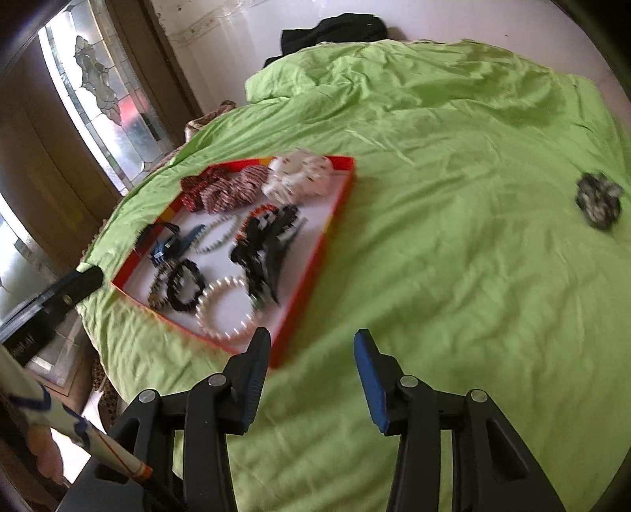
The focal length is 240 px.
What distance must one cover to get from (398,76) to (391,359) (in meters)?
0.57

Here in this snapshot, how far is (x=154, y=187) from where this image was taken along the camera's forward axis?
437mm

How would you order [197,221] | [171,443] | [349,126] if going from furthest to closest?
[349,126]
[197,221]
[171,443]

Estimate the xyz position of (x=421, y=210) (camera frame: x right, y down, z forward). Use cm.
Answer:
(11.8, -6.5, 23.4)

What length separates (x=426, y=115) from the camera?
35.8 cm

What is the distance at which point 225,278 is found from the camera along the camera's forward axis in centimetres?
23.6

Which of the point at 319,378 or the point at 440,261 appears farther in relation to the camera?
the point at 440,261

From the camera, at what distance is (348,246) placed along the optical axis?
0.757 ft

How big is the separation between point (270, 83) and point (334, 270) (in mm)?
645

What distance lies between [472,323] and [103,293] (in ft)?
1.55

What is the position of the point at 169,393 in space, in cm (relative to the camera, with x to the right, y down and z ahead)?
(-12.9, 11.0, 17.2)

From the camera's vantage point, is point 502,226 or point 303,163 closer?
point 502,226

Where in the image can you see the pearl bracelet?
(227, 309)

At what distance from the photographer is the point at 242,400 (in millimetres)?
70

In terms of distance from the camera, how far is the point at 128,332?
0.22 meters

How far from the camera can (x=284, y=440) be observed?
0.457 ft

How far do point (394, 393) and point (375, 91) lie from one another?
1.912ft

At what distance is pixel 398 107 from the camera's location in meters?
0.41
